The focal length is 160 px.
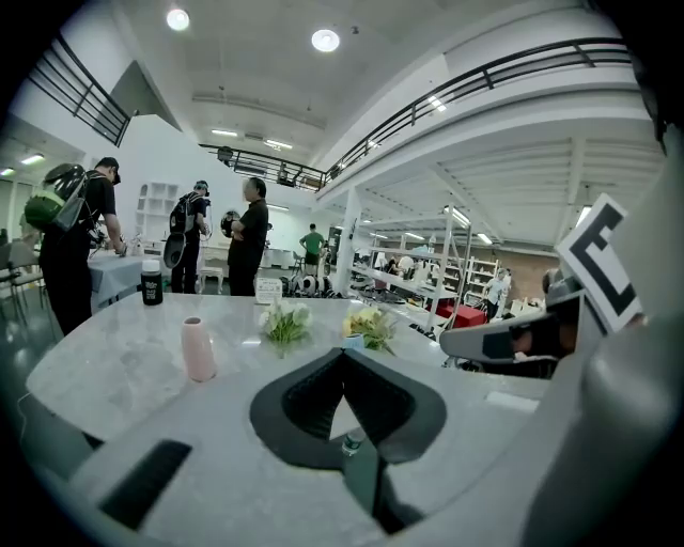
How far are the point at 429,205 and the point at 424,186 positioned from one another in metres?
1.094

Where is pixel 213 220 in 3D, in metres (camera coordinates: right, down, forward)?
(-2.624, -0.993, 2.720)

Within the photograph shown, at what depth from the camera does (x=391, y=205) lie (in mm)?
4089

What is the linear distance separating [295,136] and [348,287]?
563.9cm

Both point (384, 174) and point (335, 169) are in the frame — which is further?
point (335, 169)

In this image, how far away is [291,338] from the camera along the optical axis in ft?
1.465

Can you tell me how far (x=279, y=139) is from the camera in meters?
4.576

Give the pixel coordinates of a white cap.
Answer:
[150,265]

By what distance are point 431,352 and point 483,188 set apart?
3386 mm

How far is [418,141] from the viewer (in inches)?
65.43

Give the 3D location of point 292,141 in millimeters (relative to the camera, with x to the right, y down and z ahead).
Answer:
(-1770, -4568, 4764)

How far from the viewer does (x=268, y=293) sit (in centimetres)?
67.8

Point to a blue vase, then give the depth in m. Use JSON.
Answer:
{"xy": [351, 342], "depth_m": 0.304}

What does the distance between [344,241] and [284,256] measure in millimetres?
2878

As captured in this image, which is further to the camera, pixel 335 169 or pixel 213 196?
pixel 335 169

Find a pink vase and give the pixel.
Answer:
[196, 348]

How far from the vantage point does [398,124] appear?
2245 millimetres

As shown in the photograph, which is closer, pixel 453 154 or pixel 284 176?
pixel 453 154

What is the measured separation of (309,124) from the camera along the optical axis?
4666mm

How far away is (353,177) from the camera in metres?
3.144
